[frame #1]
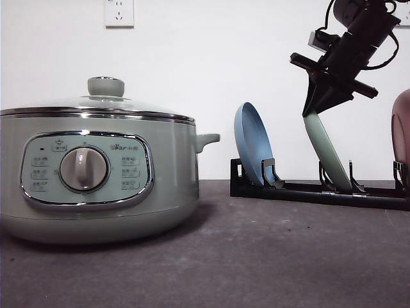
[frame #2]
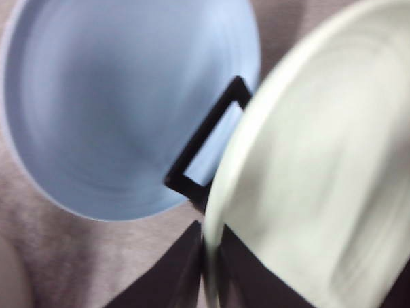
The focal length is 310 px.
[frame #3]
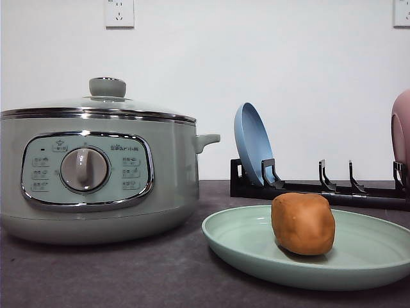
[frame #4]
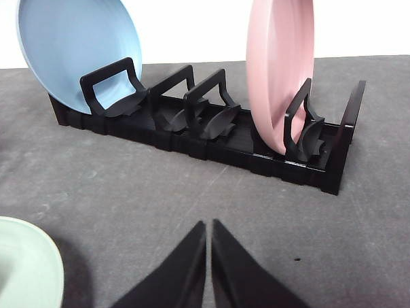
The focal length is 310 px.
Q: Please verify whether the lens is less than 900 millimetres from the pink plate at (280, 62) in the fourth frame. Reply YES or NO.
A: YES
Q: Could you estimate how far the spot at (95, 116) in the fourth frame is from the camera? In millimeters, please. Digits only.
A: 433
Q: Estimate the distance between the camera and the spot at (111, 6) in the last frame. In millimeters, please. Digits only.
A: 480
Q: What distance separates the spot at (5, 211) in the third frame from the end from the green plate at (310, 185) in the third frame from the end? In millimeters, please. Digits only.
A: 381
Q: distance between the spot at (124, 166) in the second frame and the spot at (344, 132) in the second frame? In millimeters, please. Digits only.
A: 165
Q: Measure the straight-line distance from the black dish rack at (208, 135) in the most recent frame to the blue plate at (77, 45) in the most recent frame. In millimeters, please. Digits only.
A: 244
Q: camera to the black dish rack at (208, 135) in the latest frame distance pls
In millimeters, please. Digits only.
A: 380
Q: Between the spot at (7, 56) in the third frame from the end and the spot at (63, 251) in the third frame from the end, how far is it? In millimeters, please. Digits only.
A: 243
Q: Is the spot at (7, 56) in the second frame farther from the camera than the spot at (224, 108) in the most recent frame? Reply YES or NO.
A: NO
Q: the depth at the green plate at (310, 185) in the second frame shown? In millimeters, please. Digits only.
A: 153
